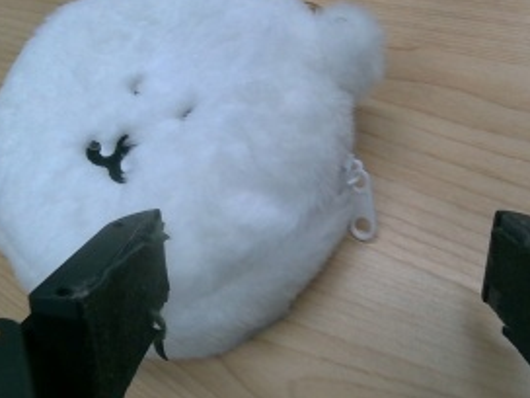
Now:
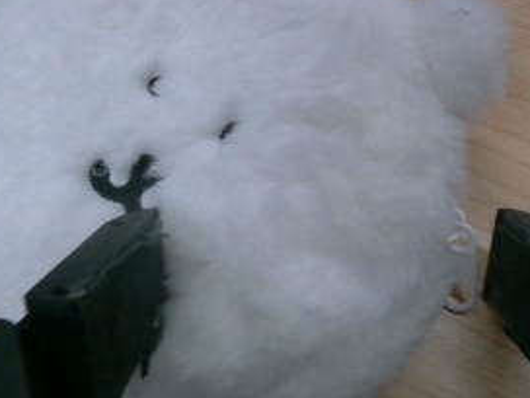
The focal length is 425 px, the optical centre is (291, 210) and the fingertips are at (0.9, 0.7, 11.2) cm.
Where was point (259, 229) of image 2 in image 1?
[207, 175]
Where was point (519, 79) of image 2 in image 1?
[423, 68]
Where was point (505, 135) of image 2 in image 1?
[409, 110]
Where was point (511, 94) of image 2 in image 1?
[415, 80]
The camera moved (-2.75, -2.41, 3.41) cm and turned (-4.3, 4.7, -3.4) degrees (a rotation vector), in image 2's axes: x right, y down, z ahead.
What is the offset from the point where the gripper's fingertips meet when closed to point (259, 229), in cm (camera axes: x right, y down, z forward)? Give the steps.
Match in image 1: (207, 175)
Lens distortion: small
Without the rotation = (207, 175) rotated by (4.3, -4.7, 3.4) degrees = (172, 135)
Shift in y = 135 - 229 = -94 px
Pixels from centre = 135 - 210 = -75 px
Depth = (focal length * move down - pixels from centre * move ahead) / shift = (425 * (-2.41) - (-75) * 3.41) / (-94) = (-1024.25 - (-255.75)) / (-94) = -768.5 / (-94) = 8.2 cm
Right of the camera = (x - centre x) * depth / focal length = (259 - 291) * 8.2 / 425 = -0.6 cm
Down from the camera = (y - centre y) * depth / focal length = (229 - 210) * 8.2 / 425 = 0.4 cm
From the fingertips = (right, down, depth) - fingertips = (-0.6, 0.4, 8.2) - (0.9, 0.7, 11.2) = (-1.5, -0.3, -3.0) cm
Would closing now pinch that exact spot? maybe
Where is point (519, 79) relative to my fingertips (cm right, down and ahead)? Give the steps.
Match in image 1: (423, 68)
Lens distortion: small
Without the rotation = (423, 68) rotated by (4.3, -4.7, 3.4) degrees = (398, 42)
Shift in x = 398 - 519 = -121 px
Pixels from centre = 398 - 291 = 107 px
Depth = (focal length * move right - pixels from centre * move ahead) / shift = (425 * (-2.75) - 107 * 3.41) / (-121) = (-1168.75 - 364.87) / (-121) = -1533.62 / (-121) = 12.7 cm
Right of the camera = (x - centre x) * depth / focal length = (519 - 291) * 12.7 / 425 = 6.8 cm
Down from the camera = (y - centre y) * depth / focal length = (79 - 210) * 12.7 / 425 = -3.9 cm
From the fingertips = (right, down, depth) - fingertips = (6.8, -3.9, 12.7) - (0.9, 0.7, 11.2) = (5.9, -4.6, 1.5) cm
Would closing now pinch that exact spot? no
